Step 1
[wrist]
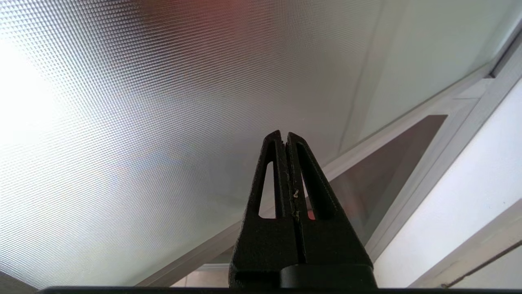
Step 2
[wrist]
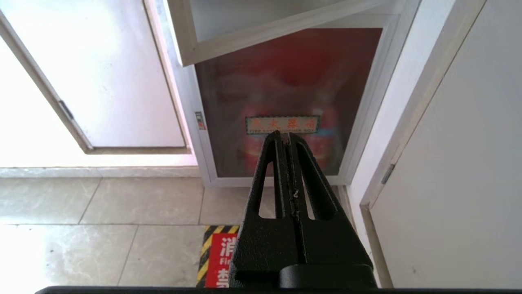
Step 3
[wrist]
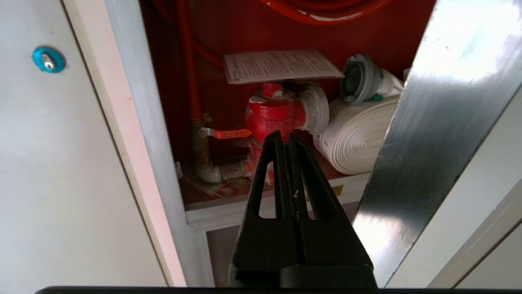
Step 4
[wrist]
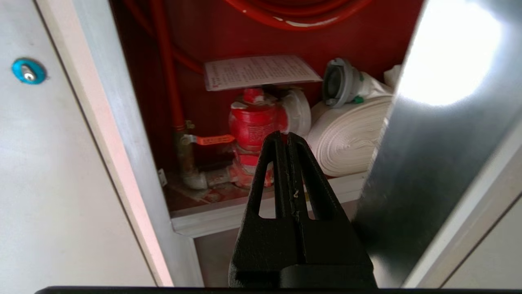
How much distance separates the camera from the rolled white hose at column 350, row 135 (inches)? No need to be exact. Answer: 25
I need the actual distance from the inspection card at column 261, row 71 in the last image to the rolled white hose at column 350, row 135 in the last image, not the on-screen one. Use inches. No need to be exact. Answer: 11
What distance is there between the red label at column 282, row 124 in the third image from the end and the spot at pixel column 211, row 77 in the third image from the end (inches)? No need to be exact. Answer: 13
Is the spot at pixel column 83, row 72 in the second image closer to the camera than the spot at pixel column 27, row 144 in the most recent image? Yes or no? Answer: No
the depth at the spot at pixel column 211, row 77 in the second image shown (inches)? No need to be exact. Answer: 34
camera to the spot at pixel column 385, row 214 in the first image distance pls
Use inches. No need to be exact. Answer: 29
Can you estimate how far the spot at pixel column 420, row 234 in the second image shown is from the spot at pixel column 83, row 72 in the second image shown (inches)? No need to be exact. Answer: 54
